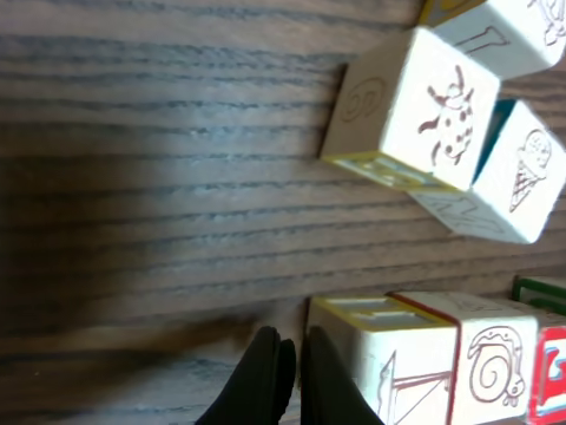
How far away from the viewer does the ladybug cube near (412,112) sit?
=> 8.7 centimeters.
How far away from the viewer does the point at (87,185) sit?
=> 8.9 centimeters.
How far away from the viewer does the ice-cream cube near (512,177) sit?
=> 10.2 centimeters.
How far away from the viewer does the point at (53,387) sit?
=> 9.0 centimeters.
